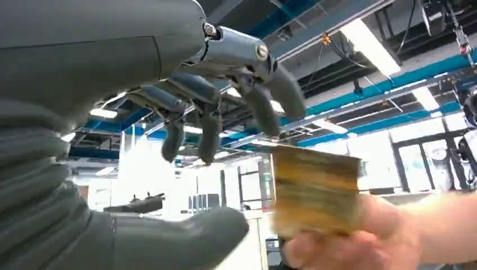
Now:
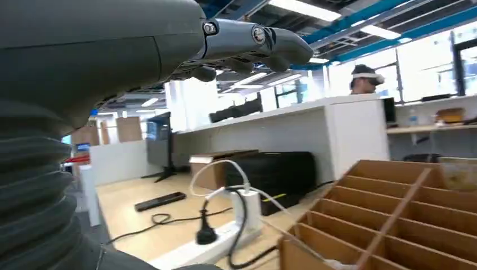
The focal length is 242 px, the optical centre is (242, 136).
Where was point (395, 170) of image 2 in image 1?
out of view
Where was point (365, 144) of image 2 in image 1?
out of view
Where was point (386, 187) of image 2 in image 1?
out of view
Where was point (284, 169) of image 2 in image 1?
out of view
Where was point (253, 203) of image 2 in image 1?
out of view
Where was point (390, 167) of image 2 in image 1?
out of view
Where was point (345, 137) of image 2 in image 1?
out of view
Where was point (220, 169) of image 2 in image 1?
out of view
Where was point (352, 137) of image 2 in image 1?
out of view
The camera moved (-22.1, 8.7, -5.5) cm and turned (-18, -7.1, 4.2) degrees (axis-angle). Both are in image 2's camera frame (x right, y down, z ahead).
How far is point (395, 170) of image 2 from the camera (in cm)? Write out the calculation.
Same point in image 1: out of view, so can't triangulate
Depth ≈ 30.5 cm
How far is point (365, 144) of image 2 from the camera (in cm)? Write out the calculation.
Same point in image 1: out of view, so can't triangulate
Depth ≈ 54.1 cm
